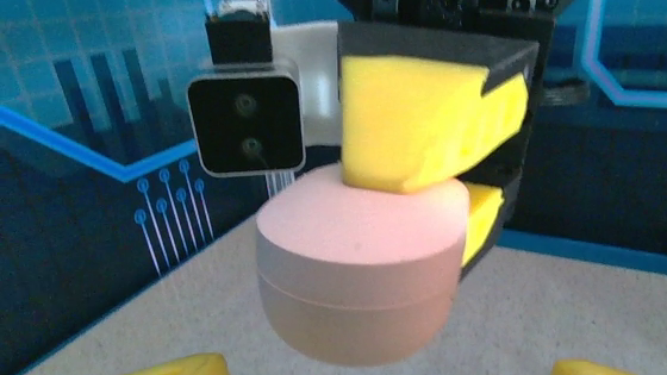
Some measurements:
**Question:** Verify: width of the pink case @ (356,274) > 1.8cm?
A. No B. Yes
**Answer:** B

